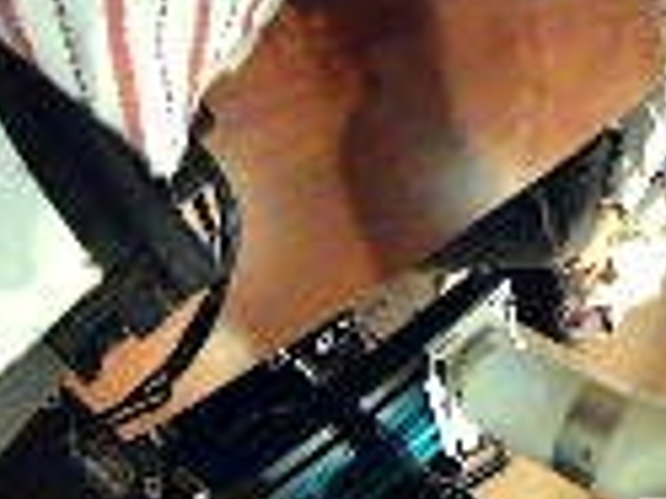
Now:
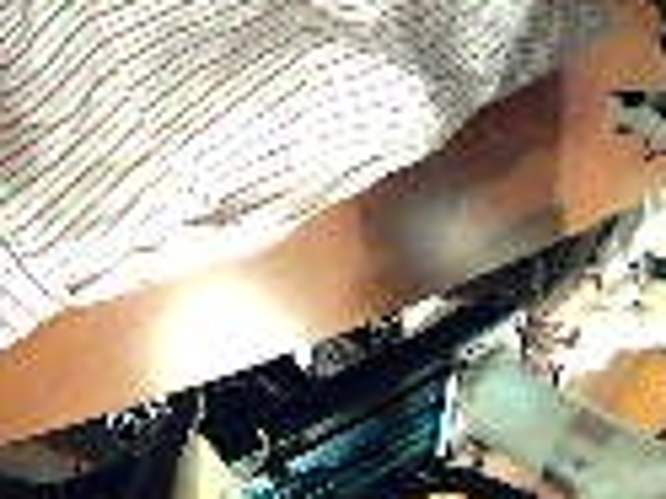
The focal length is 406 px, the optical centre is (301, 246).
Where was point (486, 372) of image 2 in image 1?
[474, 364]
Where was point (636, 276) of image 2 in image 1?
[664, 187]
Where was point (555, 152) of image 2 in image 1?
[448, 113]
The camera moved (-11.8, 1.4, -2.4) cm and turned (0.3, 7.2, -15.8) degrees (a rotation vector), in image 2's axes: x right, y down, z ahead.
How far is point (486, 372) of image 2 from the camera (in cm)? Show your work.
Match in image 1: (474, 364)
Lens distortion: too large to triangulate
Depth by eye: about 40.4 cm
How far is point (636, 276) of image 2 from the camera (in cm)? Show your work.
Match in image 1: (664, 187)
Lens distortion: too large to triangulate
Depth by eye: about 86.0 cm
